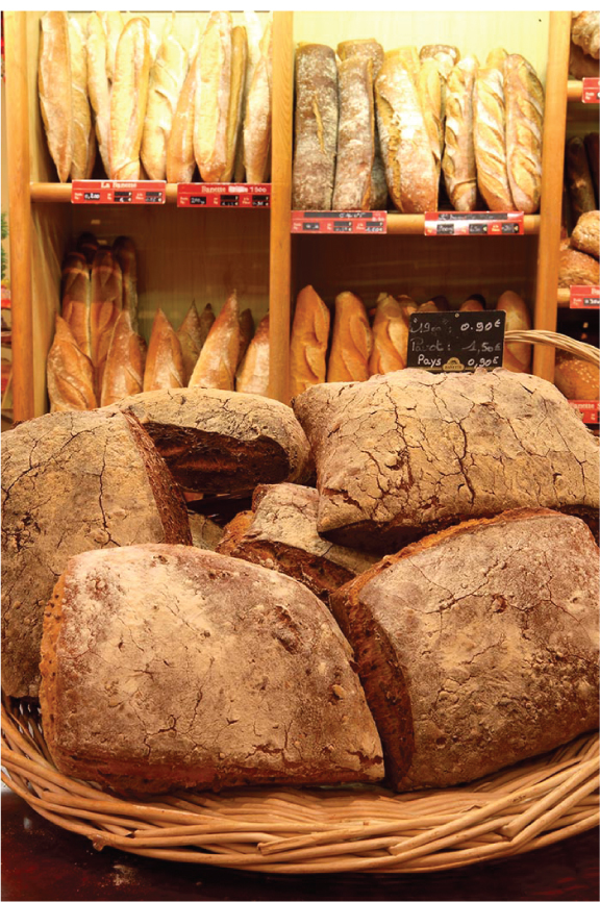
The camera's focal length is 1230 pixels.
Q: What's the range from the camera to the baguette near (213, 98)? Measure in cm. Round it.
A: 303
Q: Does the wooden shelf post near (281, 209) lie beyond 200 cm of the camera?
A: Yes
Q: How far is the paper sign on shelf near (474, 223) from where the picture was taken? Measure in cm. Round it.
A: 300
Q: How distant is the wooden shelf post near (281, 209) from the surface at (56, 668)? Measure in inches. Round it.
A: 62
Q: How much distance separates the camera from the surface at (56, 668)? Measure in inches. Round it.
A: 70
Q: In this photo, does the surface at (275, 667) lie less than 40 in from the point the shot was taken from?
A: No
